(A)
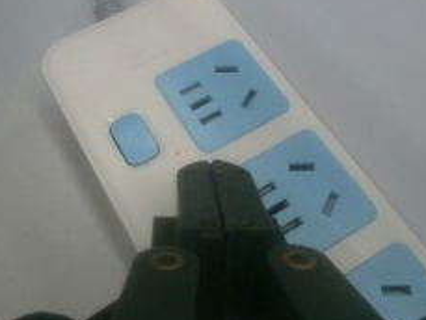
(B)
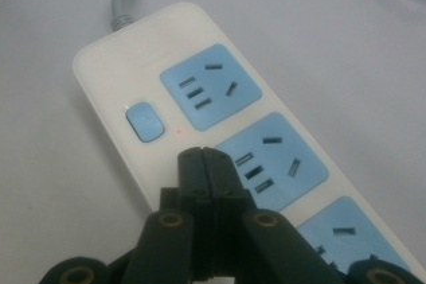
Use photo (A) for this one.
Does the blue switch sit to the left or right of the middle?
Left

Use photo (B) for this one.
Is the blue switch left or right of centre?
Left

